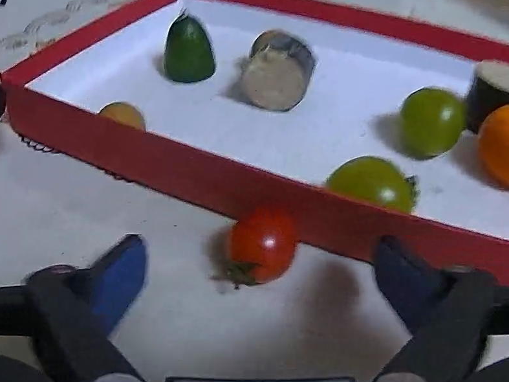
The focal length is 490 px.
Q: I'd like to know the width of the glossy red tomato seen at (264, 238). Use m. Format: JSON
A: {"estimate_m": 0.023}
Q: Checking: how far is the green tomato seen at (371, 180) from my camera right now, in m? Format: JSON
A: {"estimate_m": 0.176}
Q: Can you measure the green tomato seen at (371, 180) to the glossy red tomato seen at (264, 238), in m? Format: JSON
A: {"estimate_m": 0.046}
